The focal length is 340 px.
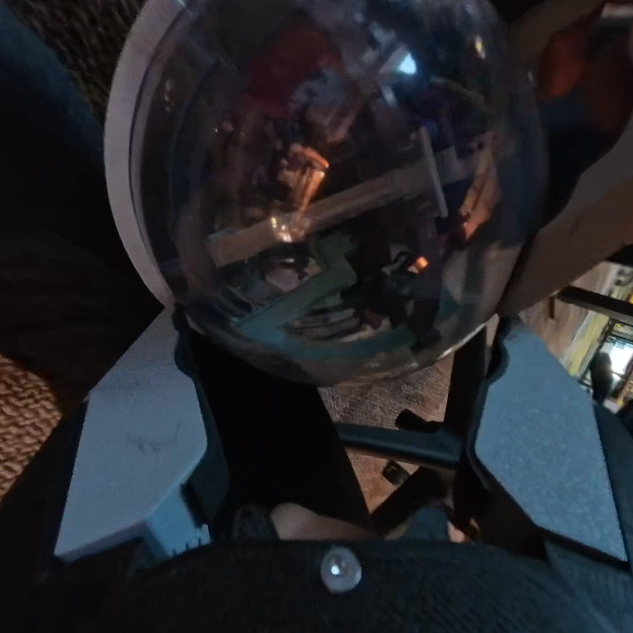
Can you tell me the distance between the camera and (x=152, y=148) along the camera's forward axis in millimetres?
97

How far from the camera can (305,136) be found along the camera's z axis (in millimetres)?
85

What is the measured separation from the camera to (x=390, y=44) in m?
0.084

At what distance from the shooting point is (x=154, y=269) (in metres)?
0.111

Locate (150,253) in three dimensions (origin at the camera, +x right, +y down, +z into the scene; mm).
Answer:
(-49, -19, 109)

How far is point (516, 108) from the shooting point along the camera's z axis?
0.293 feet

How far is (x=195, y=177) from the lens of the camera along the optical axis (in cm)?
9.4

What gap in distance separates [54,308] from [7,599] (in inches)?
4.57

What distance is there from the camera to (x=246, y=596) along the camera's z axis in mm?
47

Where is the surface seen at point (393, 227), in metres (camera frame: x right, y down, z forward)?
(0.020, -0.023, 0.089)

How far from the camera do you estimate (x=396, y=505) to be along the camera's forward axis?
0.537 m

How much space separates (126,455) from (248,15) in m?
0.103

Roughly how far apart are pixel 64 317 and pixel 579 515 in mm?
176

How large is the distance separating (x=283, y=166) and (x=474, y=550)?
0.088 meters

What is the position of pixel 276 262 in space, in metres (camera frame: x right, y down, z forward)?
(-0.010, -0.014, 0.095)

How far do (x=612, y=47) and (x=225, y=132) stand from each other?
16.1 centimetres

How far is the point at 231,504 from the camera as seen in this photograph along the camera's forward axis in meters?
0.158

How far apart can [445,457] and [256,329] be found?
18.13 inches
